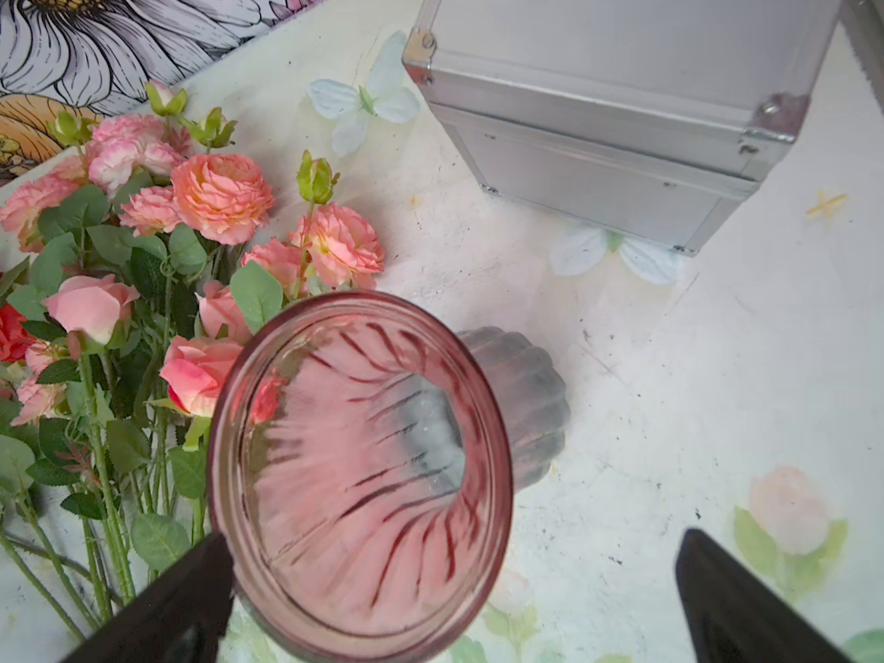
[request] What offset, measured in the gripper's frame, separates the fingertips from the silver metal case @ <619, 51>, in centimeters? Round it.
[reply] right: 6 / up: 9 / forward: 13
[request] Are my finger tips less than 20 centimetres off from the pink flowers @ <219, 197>? Answer yes or no.
[reply] No
